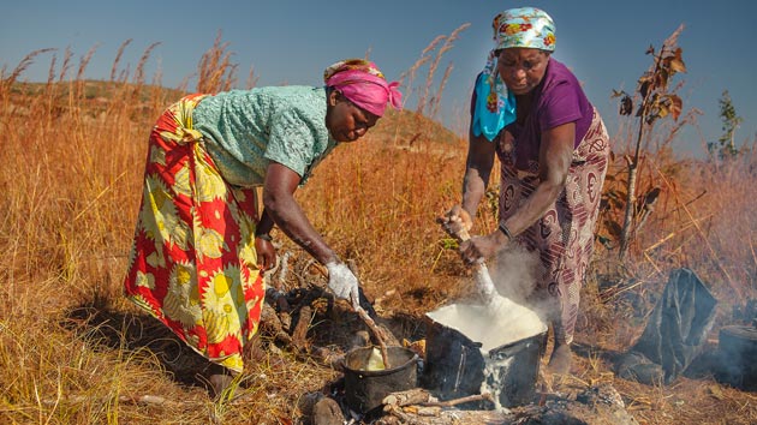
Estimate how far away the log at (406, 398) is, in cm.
235.0
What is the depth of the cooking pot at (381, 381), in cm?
234.6
